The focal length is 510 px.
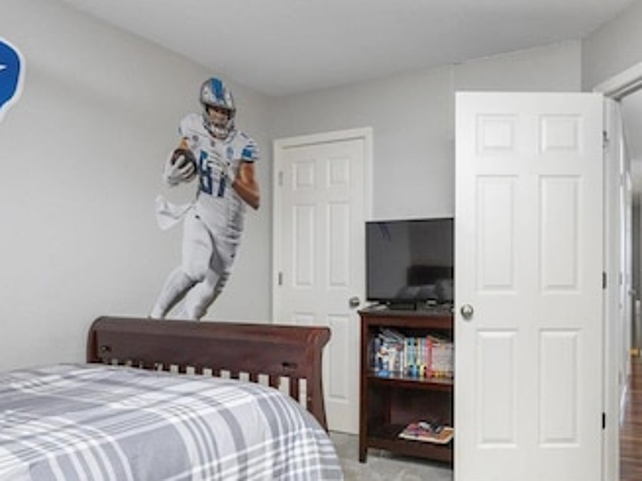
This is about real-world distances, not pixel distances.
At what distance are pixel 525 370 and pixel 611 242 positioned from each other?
0.81m

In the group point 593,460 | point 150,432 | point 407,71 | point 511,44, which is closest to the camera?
point 150,432

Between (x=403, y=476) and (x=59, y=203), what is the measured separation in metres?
2.22

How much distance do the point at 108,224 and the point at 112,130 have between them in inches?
20.0

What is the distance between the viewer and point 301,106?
13.2 ft

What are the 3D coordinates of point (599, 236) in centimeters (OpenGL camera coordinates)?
(143, 2, -240)

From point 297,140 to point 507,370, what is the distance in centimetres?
226

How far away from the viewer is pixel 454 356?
2.66m

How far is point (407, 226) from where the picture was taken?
3170 millimetres

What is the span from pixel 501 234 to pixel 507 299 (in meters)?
0.34

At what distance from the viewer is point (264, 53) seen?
3.36 m

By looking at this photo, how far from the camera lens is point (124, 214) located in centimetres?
316

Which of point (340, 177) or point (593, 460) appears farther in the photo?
point (340, 177)

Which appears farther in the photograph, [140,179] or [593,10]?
[140,179]

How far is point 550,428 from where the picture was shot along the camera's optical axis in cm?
243

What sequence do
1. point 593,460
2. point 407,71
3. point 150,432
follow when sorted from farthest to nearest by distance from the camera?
point 407,71 > point 593,460 > point 150,432

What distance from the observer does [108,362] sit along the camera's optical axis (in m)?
2.82

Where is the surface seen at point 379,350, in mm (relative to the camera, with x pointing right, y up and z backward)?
(376, -663, -3066)

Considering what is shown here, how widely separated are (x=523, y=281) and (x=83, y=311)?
2.25 meters

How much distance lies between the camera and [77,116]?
2.96 metres

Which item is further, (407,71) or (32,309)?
(407,71)

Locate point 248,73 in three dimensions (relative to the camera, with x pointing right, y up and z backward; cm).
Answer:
(-43, 111, -371)

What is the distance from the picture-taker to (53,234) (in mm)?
2845
